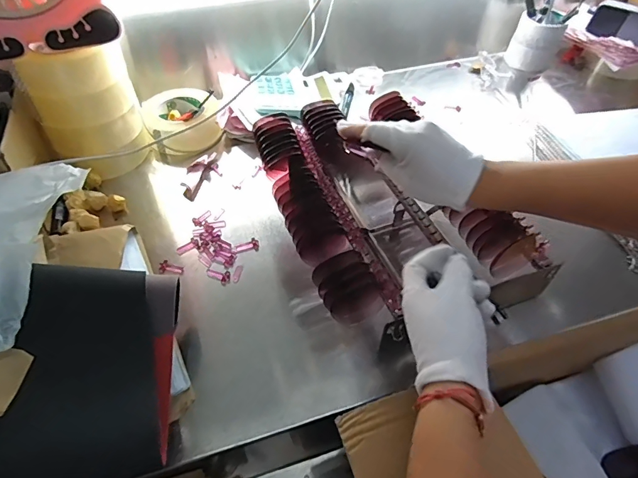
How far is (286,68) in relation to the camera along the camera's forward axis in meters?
0.776

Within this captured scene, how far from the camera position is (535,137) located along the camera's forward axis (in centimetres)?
70.2

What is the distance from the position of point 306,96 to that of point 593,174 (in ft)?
1.574

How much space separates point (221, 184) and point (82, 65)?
234 millimetres

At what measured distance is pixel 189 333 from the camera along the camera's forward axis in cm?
44.7

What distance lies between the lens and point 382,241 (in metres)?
0.600

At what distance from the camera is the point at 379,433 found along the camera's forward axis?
1.181 ft

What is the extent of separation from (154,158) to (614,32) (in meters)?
0.914

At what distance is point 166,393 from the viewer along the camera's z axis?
0.358m

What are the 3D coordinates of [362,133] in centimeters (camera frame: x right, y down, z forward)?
(4.0, -10.0, 39.3)

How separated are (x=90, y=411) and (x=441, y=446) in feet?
0.955

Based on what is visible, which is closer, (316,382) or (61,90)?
(316,382)

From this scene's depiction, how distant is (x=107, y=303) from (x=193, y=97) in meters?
0.427

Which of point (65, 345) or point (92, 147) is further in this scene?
point (92, 147)

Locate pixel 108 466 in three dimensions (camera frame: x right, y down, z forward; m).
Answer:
(-0.183, 0.197, 0.341)

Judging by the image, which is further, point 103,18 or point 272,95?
point 272,95

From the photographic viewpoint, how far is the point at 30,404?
0.324 m

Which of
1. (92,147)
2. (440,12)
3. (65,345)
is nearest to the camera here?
(65,345)

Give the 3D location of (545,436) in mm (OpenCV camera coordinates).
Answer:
(240, 212, 458)

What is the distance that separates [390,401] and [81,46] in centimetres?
53.2

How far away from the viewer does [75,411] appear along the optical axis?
340 millimetres

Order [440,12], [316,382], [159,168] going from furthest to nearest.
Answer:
[440,12]
[159,168]
[316,382]

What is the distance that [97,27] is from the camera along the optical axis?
1.554ft
